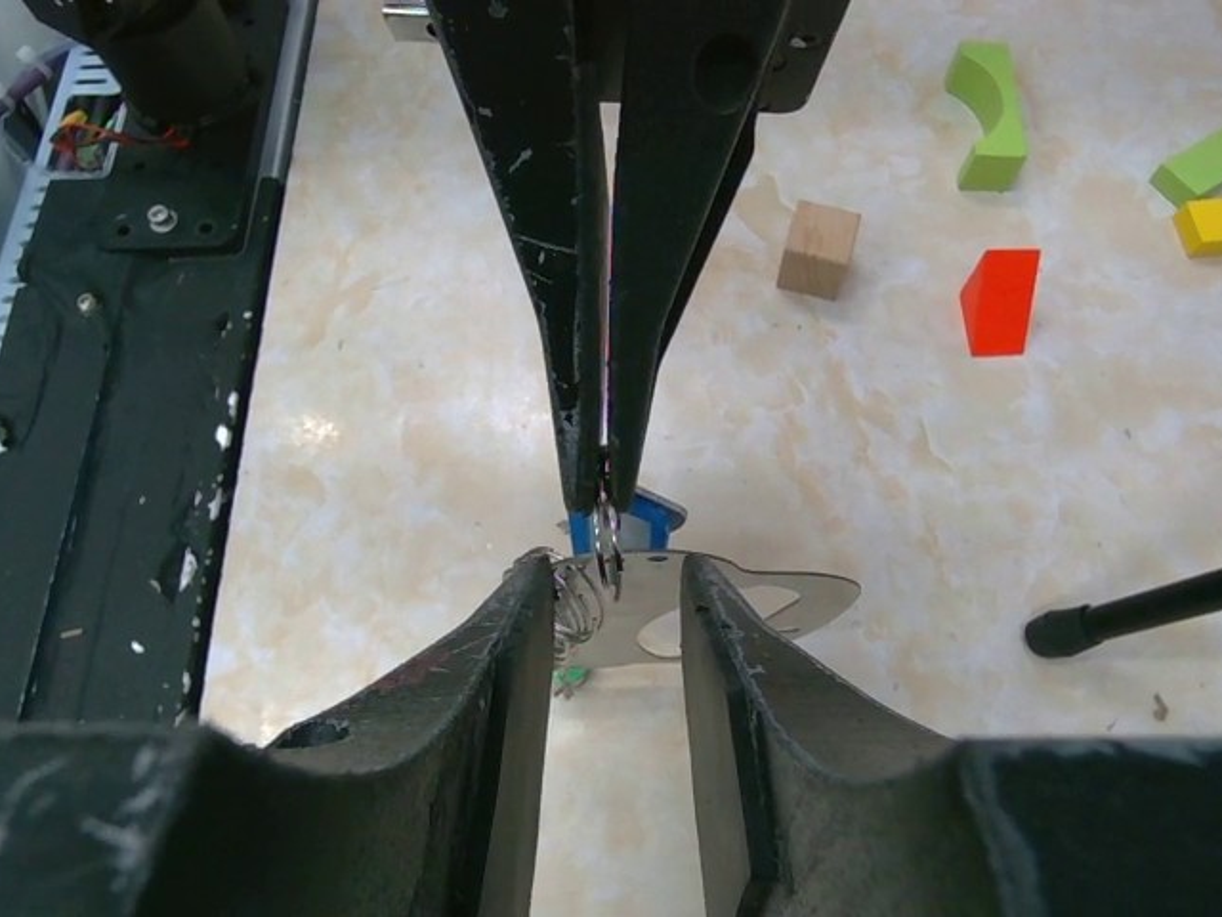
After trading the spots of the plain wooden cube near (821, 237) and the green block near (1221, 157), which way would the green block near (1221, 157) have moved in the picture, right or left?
Left.
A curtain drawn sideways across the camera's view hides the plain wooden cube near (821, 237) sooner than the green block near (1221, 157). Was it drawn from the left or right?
Left.
